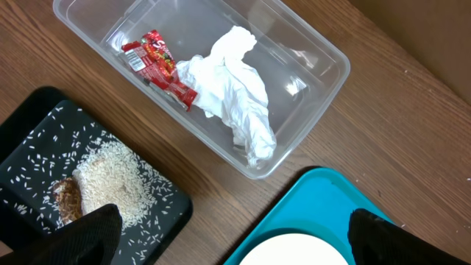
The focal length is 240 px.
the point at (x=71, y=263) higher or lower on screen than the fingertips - lower
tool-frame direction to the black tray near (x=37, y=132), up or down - down
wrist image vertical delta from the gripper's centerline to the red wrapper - 7 millimeters up
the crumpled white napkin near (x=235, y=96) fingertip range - 239 millimeters
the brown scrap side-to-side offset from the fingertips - 229 millimeters left
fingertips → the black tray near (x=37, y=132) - 386 millimeters
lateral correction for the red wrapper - left
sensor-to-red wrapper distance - 349 millimeters
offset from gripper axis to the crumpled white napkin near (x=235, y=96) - 1 millimeter left, 24 millimeters down
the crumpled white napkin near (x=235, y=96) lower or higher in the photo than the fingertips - higher
